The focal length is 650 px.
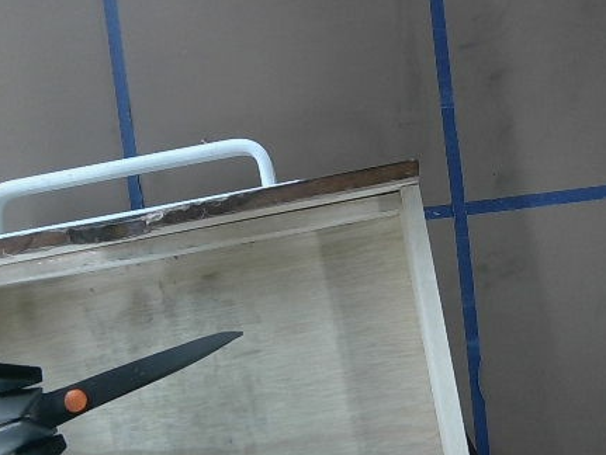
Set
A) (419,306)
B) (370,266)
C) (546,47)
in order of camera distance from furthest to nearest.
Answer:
(546,47)
(370,266)
(419,306)

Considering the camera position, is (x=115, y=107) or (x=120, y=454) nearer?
(x=120, y=454)

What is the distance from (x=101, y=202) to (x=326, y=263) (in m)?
0.21

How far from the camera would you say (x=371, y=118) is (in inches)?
19.25

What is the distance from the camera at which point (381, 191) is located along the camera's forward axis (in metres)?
0.34

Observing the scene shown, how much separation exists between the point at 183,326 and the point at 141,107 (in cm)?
19.3

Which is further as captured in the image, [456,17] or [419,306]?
[456,17]

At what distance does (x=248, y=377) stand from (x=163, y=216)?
116mm

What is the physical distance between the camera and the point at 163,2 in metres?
0.50

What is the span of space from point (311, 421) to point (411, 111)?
0.787ft

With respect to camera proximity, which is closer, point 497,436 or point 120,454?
point 120,454

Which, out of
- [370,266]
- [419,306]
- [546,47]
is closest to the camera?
[419,306]

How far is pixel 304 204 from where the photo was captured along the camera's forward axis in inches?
13.23

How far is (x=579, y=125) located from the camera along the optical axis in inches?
18.75

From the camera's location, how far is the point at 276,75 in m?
0.49

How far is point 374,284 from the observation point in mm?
382

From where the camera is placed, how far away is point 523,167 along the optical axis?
0.48m

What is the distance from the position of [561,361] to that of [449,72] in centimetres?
23.7

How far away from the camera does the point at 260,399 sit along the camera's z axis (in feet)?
1.26

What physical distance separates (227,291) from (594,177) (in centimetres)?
28.8

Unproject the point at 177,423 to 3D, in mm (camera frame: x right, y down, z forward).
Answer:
(-74, 117, 390)

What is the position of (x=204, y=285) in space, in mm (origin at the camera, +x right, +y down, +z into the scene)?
(-59, 35, 394)

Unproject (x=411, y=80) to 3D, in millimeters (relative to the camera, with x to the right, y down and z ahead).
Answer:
(81, -110, 485)
